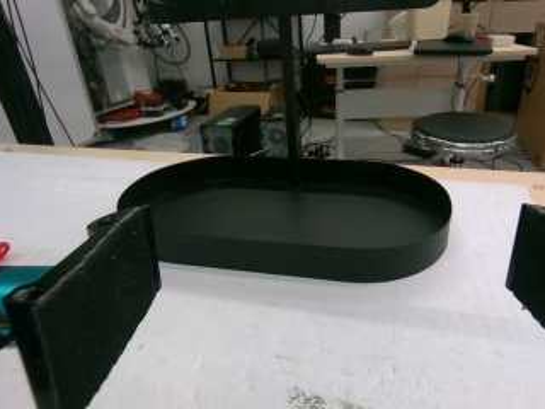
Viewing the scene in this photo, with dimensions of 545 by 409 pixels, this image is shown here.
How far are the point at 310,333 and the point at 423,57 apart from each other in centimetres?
133.2

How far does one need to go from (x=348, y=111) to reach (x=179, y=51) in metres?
2.064

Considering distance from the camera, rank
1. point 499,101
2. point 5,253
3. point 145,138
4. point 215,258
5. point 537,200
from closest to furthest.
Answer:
point 215,258, point 5,253, point 537,200, point 499,101, point 145,138

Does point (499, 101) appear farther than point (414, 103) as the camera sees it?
Yes

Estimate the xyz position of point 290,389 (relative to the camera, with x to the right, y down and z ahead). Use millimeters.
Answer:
(10, 97, 194)

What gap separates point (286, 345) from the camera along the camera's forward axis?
8.67 inches

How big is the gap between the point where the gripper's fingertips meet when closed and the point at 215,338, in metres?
0.149

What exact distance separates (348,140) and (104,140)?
173.5 cm

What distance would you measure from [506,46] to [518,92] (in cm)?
107.0

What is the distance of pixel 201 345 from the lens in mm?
226

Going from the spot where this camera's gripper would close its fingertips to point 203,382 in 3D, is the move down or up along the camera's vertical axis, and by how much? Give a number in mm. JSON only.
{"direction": "down", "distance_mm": 90}

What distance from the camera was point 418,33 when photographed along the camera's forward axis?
1.465 m

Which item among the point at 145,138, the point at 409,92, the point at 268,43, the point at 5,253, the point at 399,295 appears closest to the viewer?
the point at 399,295

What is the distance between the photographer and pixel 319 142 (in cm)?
236.7

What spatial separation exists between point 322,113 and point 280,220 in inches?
102.99

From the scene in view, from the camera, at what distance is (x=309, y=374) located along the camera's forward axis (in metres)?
0.201

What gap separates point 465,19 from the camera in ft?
4.759

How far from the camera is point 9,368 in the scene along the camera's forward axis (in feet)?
0.734

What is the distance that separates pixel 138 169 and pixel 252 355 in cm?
34.8

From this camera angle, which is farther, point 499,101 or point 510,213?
point 499,101

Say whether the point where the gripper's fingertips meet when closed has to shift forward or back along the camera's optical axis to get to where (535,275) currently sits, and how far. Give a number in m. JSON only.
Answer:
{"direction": "back", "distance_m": 0.029}

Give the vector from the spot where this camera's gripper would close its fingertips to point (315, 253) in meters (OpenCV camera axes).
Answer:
(0.016, 0.027, 0.146)

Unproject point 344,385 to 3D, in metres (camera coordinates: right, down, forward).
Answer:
(0.038, 0.096, 0.193)

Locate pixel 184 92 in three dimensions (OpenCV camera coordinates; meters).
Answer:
(-0.759, -0.972, 3.265)

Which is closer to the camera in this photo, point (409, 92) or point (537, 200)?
point (537, 200)

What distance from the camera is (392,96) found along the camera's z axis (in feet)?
5.805

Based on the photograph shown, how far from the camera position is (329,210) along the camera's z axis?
14.00 inches
